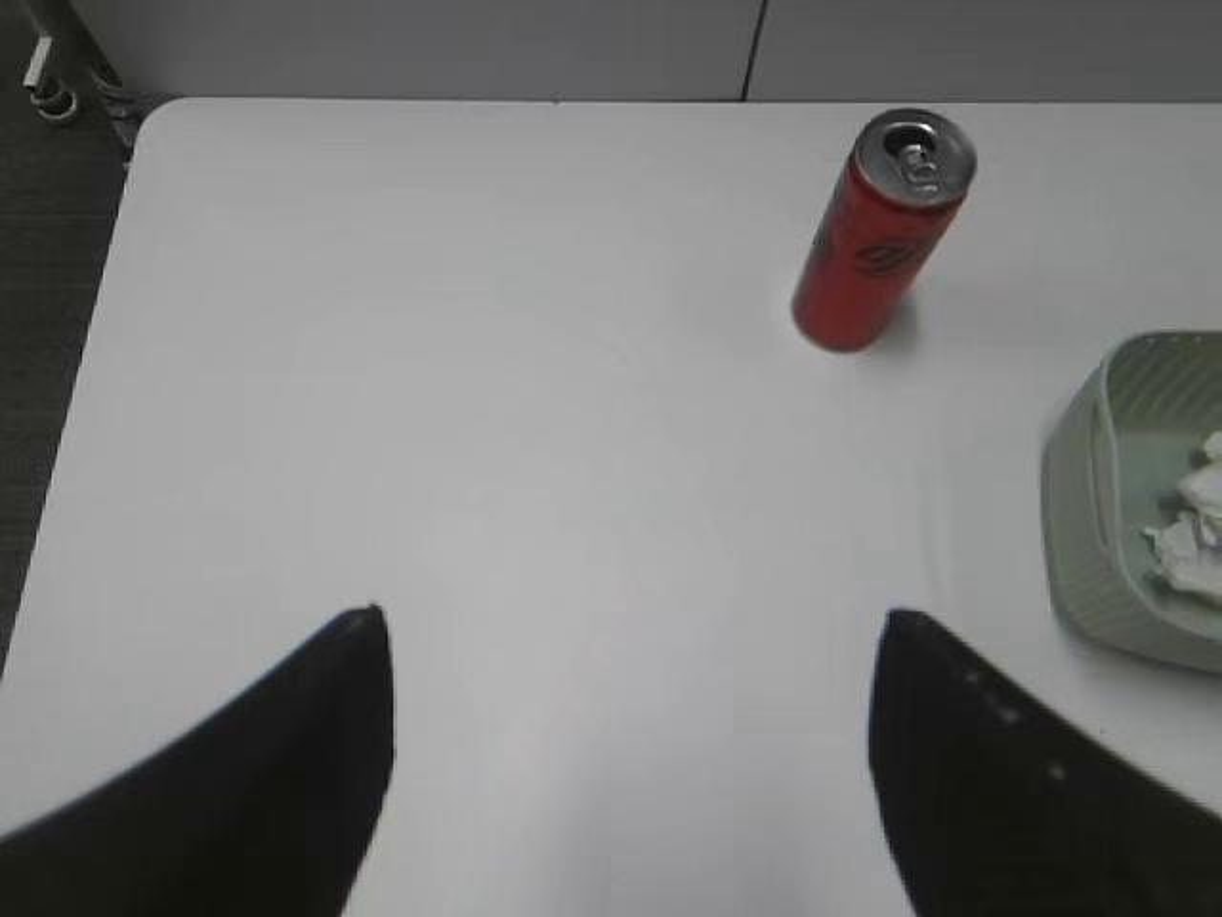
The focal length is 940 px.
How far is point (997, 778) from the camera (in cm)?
8.5
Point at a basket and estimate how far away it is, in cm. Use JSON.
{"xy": [1110, 476], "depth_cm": 41.4}
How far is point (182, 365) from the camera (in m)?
0.524
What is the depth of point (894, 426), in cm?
51.3
